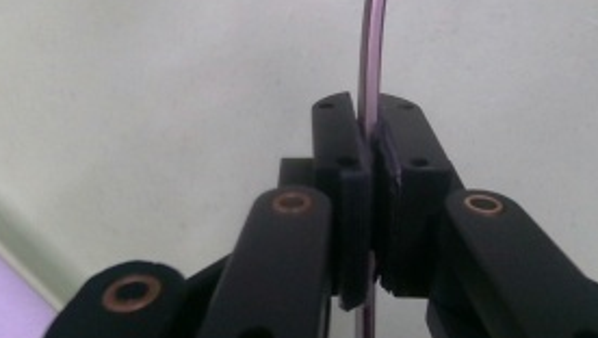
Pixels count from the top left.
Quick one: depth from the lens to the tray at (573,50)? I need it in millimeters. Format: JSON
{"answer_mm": 170}
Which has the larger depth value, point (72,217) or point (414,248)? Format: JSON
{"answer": "point (72,217)"}
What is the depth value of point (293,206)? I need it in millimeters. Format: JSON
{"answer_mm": 81}
